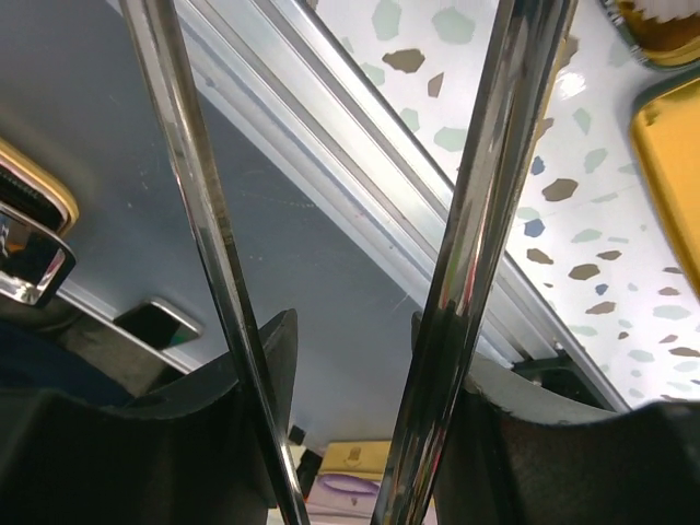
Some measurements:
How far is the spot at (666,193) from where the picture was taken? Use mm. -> Close to 217 mm.
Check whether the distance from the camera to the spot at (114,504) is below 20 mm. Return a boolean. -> false
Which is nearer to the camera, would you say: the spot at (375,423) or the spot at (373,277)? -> Going with the spot at (373,277).
